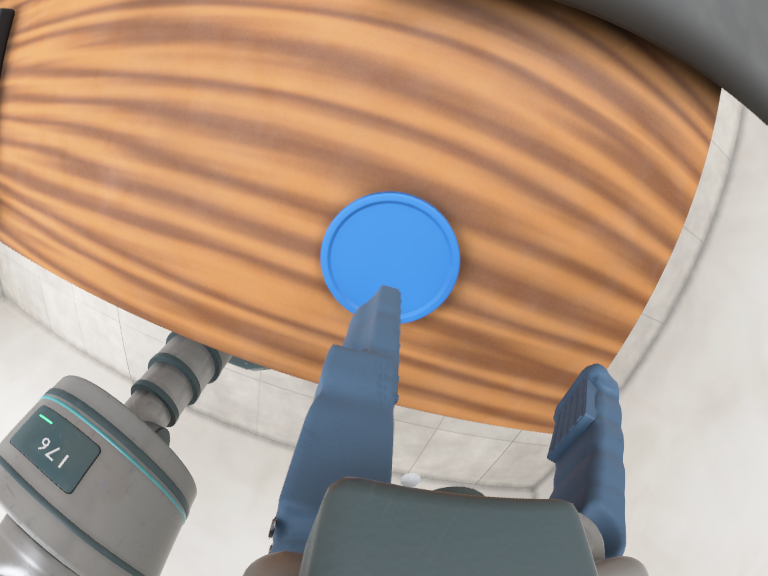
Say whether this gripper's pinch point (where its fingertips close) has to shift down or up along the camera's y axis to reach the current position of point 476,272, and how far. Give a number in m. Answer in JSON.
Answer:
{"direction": "up", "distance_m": 0.026}

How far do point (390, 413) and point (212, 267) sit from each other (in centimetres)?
21.7

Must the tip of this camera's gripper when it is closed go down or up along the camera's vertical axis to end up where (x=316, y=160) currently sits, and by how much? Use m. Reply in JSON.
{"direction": "up", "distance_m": 0.098}

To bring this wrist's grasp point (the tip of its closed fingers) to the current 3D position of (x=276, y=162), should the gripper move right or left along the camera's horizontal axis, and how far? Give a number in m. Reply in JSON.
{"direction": "left", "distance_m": 0.076}

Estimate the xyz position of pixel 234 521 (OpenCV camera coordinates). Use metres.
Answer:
(-0.615, 0.960, 1.015)

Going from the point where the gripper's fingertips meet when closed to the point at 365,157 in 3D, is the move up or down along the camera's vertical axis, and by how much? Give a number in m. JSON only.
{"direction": "up", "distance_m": 0.098}

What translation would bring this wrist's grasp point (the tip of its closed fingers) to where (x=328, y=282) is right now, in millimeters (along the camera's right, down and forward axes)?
(-42, -19, 76)

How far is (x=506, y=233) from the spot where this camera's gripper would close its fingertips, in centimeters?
11.4

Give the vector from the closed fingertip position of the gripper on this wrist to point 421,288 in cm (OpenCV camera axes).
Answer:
(2.2, -1.5, 7.6)

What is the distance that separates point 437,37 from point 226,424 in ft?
5.74

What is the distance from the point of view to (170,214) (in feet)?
0.72

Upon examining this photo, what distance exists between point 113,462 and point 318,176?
45.6cm

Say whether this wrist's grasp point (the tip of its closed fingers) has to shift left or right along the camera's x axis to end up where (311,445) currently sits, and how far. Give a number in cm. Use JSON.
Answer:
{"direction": "left", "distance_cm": 1.8}

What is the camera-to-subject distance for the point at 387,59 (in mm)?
170

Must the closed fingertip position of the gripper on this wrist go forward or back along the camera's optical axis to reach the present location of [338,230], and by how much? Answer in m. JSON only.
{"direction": "forward", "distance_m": 0.062}

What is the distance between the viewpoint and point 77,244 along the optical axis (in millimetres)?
235

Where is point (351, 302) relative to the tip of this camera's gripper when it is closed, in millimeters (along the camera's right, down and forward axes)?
(-27, -5, 83)

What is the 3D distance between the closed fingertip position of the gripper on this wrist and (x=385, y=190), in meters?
0.10

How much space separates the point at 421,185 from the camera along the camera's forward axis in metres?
0.20

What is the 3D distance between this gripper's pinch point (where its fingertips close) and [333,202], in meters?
0.10
